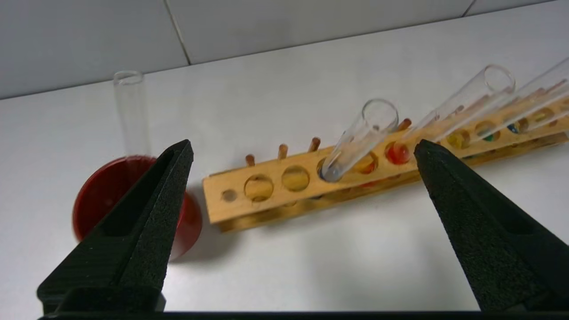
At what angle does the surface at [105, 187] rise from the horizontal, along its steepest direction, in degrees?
82

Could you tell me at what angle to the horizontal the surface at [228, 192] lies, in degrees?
4

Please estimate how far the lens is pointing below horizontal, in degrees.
69

